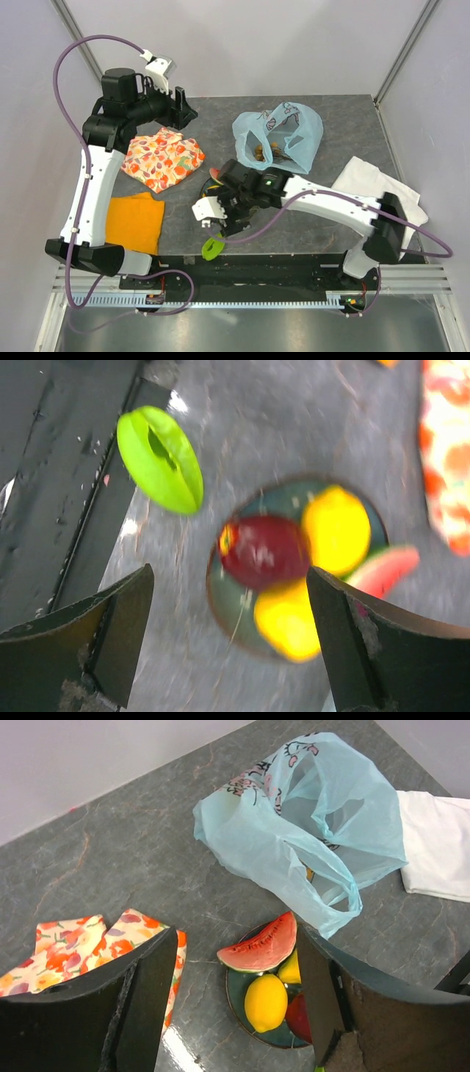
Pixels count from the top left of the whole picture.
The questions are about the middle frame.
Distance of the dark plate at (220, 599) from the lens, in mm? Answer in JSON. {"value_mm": 303}
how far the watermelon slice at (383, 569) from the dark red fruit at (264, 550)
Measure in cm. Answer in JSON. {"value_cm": 14.8}
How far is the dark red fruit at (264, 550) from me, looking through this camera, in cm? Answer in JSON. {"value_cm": 23.5}
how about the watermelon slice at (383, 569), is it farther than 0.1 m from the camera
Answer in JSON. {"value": true}
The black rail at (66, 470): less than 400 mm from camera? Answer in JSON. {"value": true}
